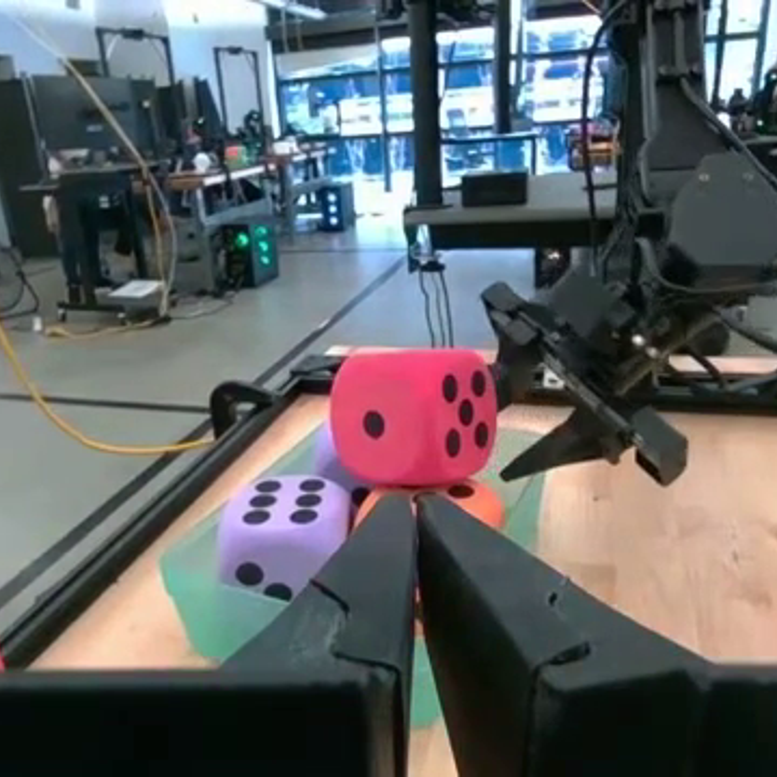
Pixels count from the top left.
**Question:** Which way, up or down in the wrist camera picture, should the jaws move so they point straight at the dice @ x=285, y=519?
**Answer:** down

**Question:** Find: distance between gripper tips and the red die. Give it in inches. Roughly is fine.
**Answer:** 12

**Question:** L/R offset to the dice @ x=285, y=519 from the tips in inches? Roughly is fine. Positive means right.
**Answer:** -2

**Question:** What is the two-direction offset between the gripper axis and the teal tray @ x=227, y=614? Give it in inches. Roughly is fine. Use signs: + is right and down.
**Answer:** (-3, 8)

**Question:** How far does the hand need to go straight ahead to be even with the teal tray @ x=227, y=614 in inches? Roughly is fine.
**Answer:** 9

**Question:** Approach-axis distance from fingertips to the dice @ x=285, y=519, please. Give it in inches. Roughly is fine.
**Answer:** 10

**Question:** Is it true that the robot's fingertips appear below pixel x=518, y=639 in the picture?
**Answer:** no

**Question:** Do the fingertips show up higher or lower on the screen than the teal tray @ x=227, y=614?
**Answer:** higher

